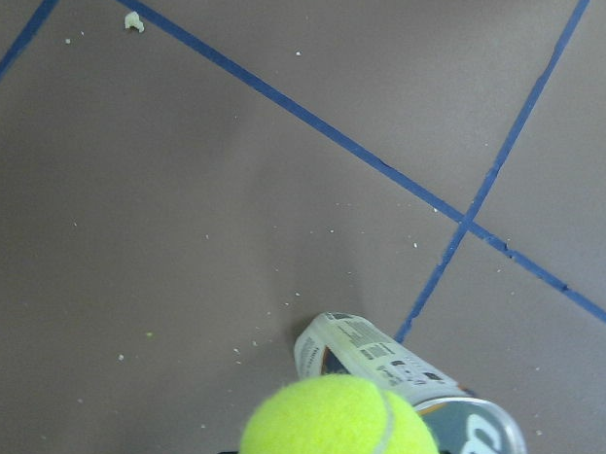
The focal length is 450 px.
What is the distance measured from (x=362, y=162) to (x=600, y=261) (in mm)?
261

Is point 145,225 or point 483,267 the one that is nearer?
point 145,225

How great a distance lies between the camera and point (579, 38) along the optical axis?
0.433 m

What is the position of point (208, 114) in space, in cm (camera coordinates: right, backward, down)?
(-7.9, -37.7, -9.4)

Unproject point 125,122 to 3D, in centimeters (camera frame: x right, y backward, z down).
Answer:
(-14.3, -36.6, -8.4)

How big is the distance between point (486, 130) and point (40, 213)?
39.1 centimetres

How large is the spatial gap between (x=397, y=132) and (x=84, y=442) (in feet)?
1.215

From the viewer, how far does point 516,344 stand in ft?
1.407

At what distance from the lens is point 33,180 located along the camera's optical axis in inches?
13.94

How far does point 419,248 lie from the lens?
1.347ft

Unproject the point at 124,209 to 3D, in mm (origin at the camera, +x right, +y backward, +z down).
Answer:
(-145, -366, -14)

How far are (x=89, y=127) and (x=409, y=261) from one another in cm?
29.3

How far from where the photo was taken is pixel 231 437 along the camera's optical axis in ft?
1.259

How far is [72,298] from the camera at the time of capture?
36.0 cm

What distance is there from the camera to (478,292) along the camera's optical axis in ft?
1.382

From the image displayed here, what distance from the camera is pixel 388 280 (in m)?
0.406

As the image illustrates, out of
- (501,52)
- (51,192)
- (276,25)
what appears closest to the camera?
(51,192)

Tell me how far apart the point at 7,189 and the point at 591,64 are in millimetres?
533

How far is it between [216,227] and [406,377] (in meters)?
0.212

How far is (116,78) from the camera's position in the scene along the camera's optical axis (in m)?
0.364

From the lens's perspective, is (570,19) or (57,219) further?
(570,19)

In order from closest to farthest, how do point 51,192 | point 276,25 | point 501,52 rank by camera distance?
point 51,192, point 276,25, point 501,52
